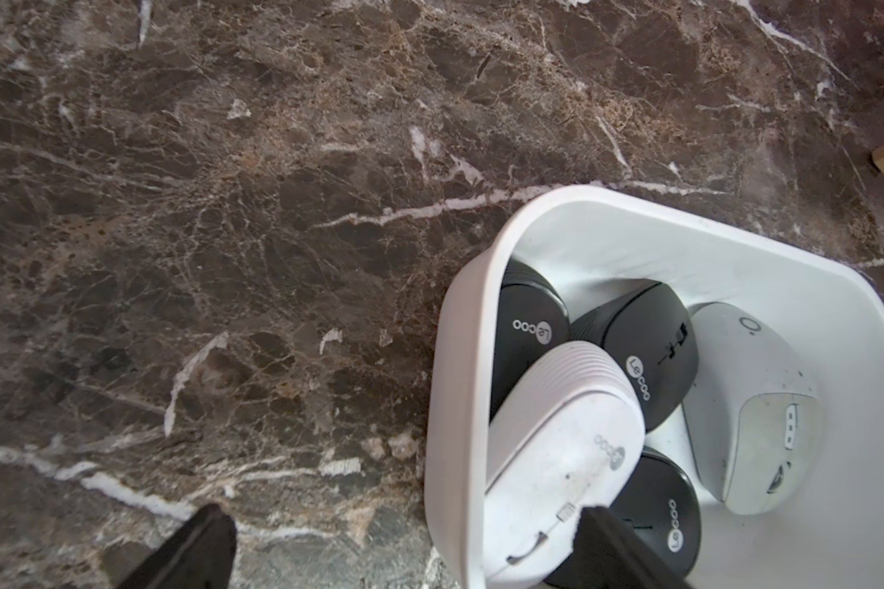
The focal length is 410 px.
<question>What does the arm have to do, in the gripper's frame, to bring its fingertips to the storage box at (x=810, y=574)?</question>
<answer>right 8.3 inches, down 5.1 inches, forward 2.6 inches</answer>
<question>How far does the TCP still need to travel forward to reach the level of the black mouse at (x=639, y=327)?</question>
<answer>4.3 inches</answer>
<question>if the hand moves 2.7 inches straight ahead, does it still fall short of the white mouse at (x=753, y=408)</question>
<answer>yes</answer>
<question>Lateral shift needed to align the end effector with the black mouse at (x=639, y=327)?</question>
<answer>right 4.5 inches</answer>
